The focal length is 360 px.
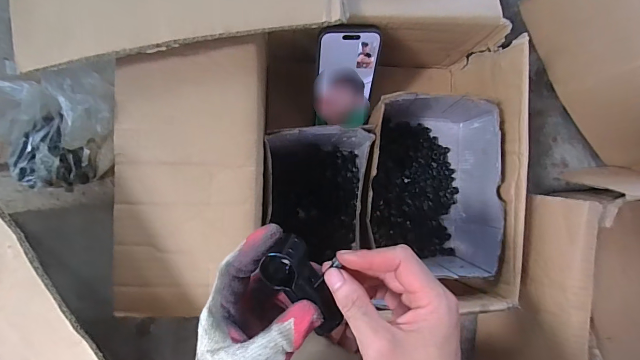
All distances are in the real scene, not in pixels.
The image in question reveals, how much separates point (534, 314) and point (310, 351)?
0.28 m

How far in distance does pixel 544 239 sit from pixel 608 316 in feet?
0.49

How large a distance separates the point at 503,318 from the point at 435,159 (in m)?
0.23

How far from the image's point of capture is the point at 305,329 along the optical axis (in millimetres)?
264

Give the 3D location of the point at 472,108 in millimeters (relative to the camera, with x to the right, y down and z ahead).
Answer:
(185, -87, 434)

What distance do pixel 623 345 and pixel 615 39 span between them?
404mm

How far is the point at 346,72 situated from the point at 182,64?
0.18m

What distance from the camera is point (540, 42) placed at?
1.766 feet

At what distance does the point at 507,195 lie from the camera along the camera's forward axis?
42.1 cm

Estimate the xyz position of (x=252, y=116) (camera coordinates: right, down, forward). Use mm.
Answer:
(-67, -63, 356)

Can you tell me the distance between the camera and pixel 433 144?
1.640 ft

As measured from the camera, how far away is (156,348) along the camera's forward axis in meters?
0.47

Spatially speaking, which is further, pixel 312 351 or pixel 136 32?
pixel 312 351

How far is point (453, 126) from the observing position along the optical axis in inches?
19.90

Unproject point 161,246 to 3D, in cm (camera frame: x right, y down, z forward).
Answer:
(-15.3, 6.4, 34.6)

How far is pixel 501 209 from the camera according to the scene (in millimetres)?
411

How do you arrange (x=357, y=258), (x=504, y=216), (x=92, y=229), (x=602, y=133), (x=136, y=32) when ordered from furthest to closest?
1. (x=602, y=133)
2. (x=92, y=229)
3. (x=504, y=216)
4. (x=136, y=32)
5. (x=357, y=258)

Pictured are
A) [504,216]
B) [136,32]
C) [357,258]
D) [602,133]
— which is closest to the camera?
[357,258]

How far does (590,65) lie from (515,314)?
0.36m

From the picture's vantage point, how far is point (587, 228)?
0.41 meters

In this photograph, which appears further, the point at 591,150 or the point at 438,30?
the point at 591,150

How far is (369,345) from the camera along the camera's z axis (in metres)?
0.24

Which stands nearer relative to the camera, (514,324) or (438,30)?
(438,30)
